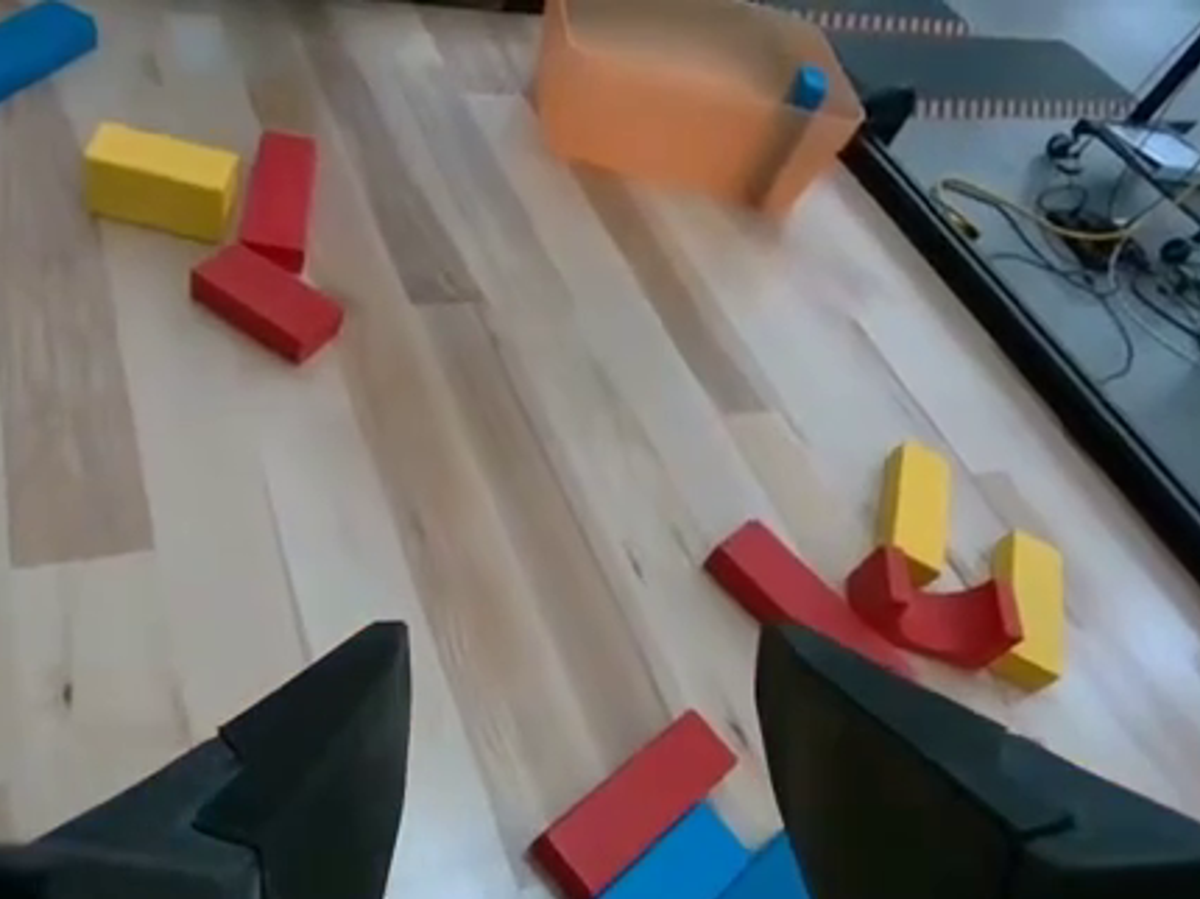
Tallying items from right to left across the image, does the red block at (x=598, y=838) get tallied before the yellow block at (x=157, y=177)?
Yes
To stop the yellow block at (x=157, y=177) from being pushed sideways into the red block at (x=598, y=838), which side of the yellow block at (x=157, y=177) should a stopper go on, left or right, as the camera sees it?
Right
